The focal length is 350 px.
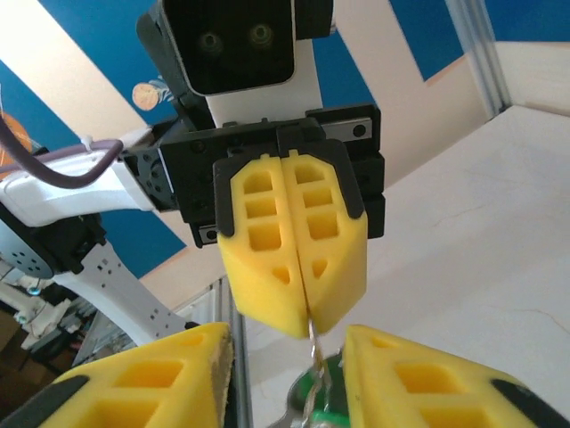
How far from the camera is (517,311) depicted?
1.378 feet

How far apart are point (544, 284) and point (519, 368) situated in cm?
11.4

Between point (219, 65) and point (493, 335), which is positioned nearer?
point (219, 65)

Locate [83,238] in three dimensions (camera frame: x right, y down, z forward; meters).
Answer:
(-0.244, 0.030, 0.424)

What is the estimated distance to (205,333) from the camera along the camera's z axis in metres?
0.082

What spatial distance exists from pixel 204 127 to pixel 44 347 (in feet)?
4.691

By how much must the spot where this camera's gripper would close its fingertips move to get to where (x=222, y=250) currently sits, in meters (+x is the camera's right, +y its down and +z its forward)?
(-0.021, -0.022, 0.018)

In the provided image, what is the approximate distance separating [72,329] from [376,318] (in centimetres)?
117.5

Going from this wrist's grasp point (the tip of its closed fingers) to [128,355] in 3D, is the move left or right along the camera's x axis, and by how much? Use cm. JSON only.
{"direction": "left", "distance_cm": 3.3}

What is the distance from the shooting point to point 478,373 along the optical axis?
6.6 centimetres

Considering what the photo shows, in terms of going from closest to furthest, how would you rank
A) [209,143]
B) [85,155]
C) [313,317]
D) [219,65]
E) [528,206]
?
[313,317], [219,65], [209,143], [85,155], [528,206]

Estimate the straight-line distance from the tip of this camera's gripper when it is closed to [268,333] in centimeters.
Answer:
58.0

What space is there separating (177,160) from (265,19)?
0.067 m

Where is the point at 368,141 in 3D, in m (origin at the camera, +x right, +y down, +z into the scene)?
(0.040, -0.034, 0.166)

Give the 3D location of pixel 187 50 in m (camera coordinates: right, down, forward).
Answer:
(-0.033, -0.057, 0.121)

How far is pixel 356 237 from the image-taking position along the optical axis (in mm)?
110

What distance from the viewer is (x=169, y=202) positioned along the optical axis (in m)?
0.276

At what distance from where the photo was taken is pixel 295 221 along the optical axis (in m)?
0.115

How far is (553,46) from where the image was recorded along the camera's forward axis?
0.575 meters

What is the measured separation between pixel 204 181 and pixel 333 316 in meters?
0.087

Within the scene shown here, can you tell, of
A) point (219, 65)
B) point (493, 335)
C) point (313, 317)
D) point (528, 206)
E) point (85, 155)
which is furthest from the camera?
point (528, 206)

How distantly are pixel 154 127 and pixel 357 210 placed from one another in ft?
0.843

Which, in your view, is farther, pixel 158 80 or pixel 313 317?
pixel 158 80

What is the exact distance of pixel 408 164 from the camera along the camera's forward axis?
2.706ft

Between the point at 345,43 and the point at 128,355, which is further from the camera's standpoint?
the point at 345,43

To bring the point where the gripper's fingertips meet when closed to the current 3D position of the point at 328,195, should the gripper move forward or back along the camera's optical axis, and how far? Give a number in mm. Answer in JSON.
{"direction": "forward", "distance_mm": 29}

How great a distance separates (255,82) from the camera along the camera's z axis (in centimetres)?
13.4
